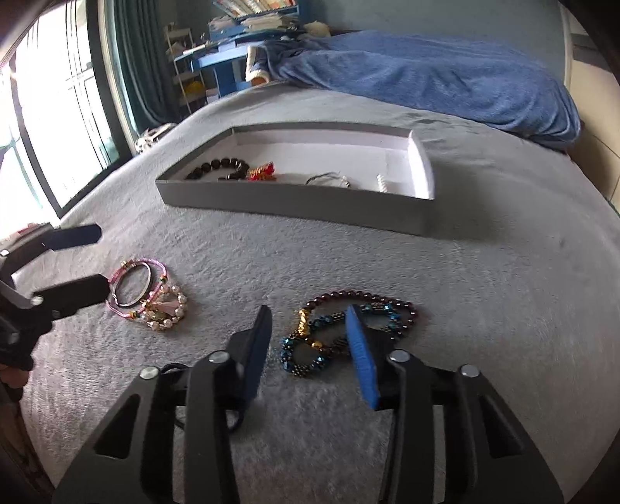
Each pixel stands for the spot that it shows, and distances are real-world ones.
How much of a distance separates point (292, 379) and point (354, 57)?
103.4 centimetres

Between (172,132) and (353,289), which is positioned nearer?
(353,289)

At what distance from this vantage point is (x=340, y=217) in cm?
19.9

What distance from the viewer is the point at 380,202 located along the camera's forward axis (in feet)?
0.574

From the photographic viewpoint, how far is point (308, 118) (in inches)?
17.99

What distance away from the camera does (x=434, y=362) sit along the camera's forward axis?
0.115m

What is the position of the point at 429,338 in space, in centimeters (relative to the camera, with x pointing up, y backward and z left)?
(-5.1, -12.7, -7.5)

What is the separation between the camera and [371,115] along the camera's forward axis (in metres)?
0.456

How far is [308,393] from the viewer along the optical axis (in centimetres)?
11.2

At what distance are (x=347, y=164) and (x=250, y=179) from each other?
12.1 centimetres

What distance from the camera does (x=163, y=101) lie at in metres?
1.419

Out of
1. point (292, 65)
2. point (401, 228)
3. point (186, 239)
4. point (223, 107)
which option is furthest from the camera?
point (292, 65)

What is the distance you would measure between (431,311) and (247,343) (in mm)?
118

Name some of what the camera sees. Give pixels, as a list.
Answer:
- bright window [45,117]

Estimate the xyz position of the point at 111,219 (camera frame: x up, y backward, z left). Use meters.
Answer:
(0.051, -0.258, 0.283)

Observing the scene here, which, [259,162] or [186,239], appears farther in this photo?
[259,162]

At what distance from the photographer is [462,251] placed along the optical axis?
0.172 m

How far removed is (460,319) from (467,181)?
8.65 inches
